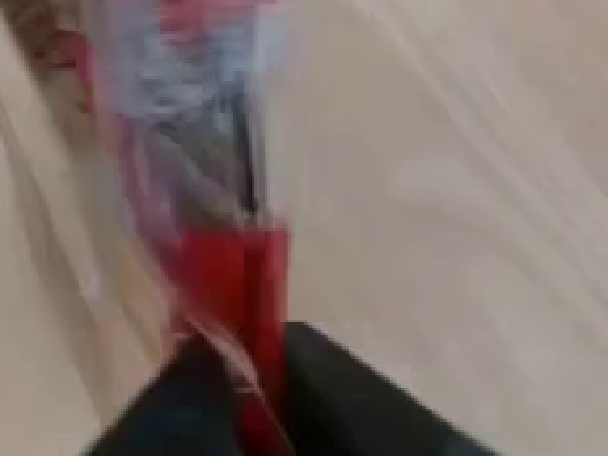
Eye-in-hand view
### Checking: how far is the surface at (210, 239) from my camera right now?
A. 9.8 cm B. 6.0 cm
A.

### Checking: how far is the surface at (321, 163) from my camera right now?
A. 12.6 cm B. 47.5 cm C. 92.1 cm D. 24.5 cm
D.

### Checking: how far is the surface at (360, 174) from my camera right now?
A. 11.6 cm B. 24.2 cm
B.

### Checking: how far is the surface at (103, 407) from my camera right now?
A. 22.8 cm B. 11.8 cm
A.

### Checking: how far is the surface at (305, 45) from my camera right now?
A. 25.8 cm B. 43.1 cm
A.

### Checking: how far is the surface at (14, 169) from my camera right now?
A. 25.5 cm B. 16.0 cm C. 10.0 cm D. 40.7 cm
A.

